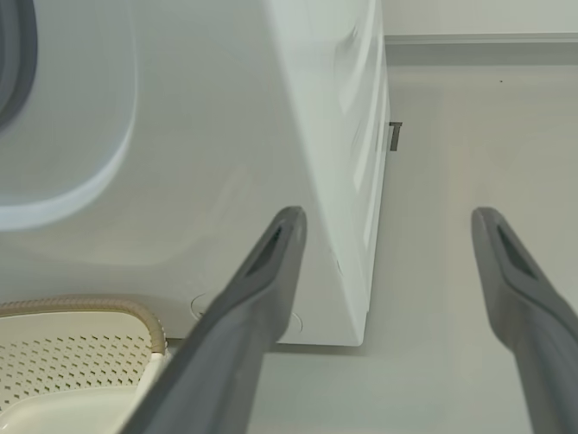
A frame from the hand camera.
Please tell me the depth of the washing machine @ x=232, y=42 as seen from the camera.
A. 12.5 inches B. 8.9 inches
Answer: B. 8.9 inches
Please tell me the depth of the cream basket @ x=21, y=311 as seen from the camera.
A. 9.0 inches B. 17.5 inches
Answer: B. 17.5 inches
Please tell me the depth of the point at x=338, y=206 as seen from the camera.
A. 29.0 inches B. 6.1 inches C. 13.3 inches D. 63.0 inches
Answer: C. 13.3 inches
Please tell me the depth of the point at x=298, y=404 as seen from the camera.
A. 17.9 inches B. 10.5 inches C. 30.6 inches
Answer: A. 17.9 inches
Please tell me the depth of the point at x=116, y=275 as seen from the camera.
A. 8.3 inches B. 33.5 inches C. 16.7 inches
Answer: C. 16.7 inches
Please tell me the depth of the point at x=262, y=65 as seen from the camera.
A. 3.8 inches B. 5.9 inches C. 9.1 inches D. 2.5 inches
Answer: C. 9.1 inches
